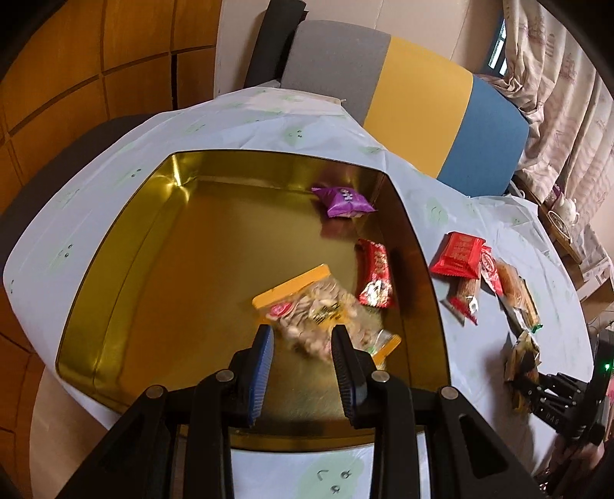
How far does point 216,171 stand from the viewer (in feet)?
0.87

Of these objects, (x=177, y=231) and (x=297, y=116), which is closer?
(x=177, y=231)

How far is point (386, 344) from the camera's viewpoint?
6.41 inches

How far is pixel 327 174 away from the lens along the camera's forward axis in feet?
0.88

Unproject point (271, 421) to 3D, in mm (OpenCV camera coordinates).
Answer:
(-21, 109, 141)

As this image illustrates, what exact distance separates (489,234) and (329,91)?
2.548 feet

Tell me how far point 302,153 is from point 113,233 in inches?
11.72

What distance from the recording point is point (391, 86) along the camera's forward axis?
653mm

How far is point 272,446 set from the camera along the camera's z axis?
0.333ft

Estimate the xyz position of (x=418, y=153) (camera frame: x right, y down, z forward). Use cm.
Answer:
(48.0, -47.3, 79.9)

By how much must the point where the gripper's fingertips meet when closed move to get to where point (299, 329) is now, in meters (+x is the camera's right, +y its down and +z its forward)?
(-0.002, 0.008, 0.030)

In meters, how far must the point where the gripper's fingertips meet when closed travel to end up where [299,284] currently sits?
0.06

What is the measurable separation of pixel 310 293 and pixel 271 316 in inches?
1.40

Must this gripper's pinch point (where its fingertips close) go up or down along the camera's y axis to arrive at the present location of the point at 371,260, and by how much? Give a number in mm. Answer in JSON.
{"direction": "up", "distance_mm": 42}

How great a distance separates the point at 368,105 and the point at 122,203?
89.0 cm

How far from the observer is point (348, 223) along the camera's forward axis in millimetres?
265

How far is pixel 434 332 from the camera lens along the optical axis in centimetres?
15.2

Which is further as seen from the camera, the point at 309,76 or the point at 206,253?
the point at 309,76

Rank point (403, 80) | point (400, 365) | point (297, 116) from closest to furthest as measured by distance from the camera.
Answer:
point (400, 365) < point (297, 116) < point (403, 80)

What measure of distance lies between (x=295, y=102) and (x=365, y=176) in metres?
0.48

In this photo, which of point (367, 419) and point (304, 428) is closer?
point (367, 419)

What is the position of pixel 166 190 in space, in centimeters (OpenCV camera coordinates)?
(-16.6, -9.6, 24.4)

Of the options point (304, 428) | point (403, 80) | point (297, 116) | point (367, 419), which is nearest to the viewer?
point (367, 419)

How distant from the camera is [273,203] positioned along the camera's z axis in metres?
0.27

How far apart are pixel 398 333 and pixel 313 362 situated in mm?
81

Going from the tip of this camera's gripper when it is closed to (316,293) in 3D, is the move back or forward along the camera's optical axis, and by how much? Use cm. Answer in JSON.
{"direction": "forward", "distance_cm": 5.3}

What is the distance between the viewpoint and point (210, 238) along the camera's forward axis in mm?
227
